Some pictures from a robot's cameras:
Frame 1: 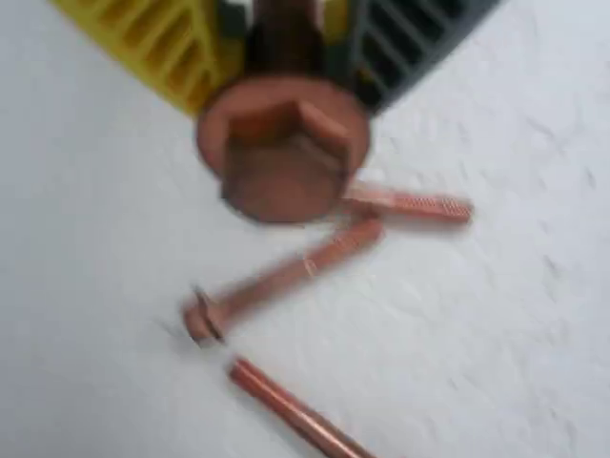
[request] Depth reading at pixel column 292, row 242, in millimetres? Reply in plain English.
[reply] About 301 mm from the camera.
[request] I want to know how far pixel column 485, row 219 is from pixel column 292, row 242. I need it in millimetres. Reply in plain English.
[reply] My estimate is 135 mm.
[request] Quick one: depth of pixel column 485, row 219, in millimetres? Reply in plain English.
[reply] Maybe 302 mm.
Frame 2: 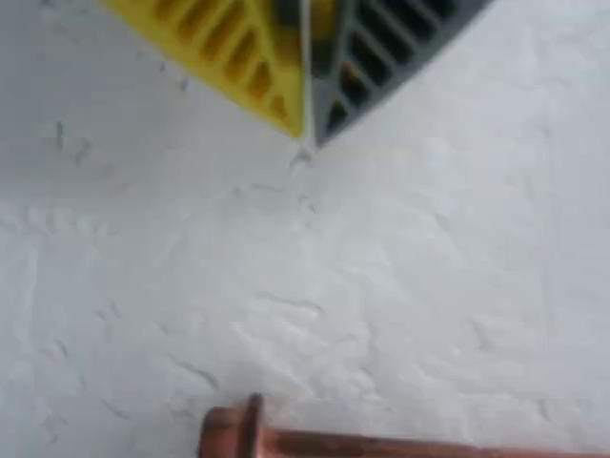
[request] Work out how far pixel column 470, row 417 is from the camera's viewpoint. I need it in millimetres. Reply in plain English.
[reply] Around 139 mm.
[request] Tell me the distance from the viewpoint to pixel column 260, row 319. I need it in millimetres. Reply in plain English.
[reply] Maybe 144 mm.
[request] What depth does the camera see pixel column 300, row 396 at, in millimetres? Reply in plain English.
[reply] About 140 mm.
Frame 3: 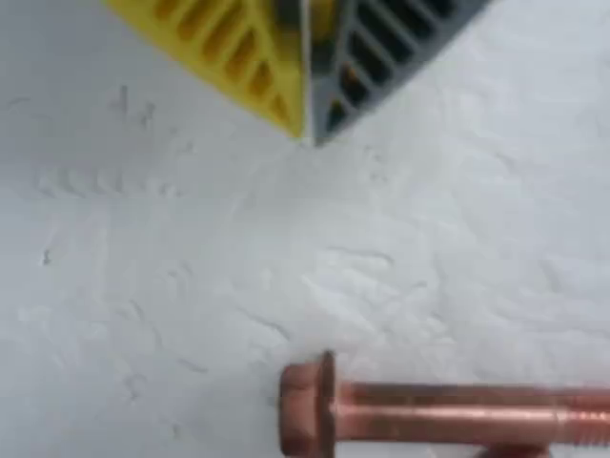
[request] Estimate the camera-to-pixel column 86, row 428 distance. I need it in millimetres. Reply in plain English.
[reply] I'd estimate 140 mm.
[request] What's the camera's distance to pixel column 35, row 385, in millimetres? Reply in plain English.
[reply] Close to 143 mm.
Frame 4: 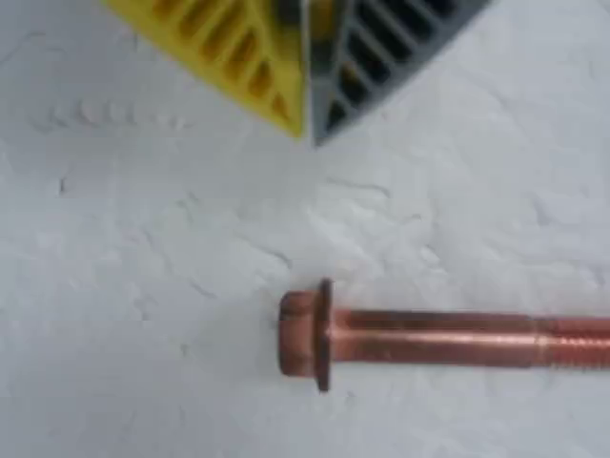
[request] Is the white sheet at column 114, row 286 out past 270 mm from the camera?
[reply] nope
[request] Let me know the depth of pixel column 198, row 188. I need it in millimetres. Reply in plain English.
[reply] I'd estimate 158 mm.
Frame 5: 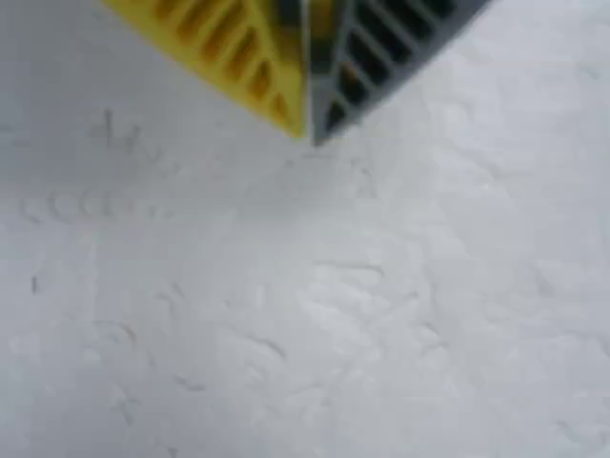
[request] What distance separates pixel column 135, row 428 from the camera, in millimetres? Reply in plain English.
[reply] It's about 149 mm away.
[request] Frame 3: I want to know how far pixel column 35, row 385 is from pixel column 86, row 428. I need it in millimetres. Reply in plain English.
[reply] ~22 mm
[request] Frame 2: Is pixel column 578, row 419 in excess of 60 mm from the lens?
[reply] yep
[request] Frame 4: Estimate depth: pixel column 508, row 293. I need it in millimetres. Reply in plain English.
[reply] About 148 mm from the camera.
